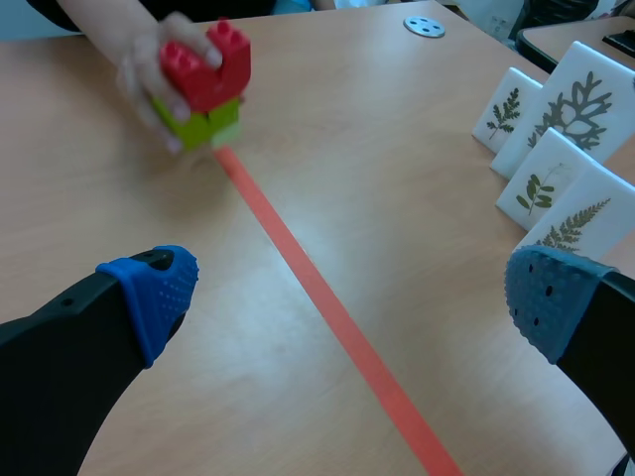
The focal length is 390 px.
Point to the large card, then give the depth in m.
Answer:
(580, 104), 0.369 m

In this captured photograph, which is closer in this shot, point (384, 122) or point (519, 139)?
point (519, 139)

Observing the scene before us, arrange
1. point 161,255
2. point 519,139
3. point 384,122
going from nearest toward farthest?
1. point 161,255
2. point 519,139
3. point 384,122

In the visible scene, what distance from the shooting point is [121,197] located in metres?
0.346

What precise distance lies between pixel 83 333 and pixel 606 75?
1.437ft

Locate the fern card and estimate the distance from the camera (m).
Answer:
(585, 219), 0.320 m

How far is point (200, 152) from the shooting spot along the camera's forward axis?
0.396 metres

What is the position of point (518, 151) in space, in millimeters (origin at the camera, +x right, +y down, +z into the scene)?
(223, -107, 439)

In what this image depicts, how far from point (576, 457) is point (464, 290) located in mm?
142

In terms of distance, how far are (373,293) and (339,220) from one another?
3.18 inches

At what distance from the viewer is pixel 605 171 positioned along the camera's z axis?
298mm

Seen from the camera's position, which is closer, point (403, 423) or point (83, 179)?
point (403, 423)

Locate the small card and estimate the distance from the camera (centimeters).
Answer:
[508,110], 45.2 centimeters

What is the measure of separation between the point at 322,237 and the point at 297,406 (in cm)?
14.9

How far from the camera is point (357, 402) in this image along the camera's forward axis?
0.271m

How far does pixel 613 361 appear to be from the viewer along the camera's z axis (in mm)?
82

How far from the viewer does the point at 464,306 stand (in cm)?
33.4

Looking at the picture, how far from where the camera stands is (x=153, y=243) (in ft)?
1.059

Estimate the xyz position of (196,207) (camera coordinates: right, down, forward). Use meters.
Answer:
(-0.112, -0.035, 0.353)

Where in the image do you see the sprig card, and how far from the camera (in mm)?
(545, 180), 376 mm

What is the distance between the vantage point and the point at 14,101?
39.9 cm
